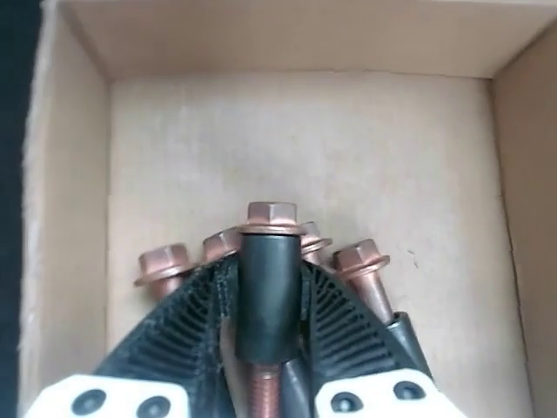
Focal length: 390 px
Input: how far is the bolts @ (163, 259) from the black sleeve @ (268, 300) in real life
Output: ~1.9 inches
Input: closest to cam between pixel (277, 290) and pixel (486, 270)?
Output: Pixel (277, 290)
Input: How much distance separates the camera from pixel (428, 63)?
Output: ~6.6 inches
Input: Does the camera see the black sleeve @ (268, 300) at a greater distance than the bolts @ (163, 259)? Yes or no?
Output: No
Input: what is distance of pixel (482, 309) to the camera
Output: ~6.4 inches
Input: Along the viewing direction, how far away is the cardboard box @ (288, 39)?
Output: ~6.0 inches
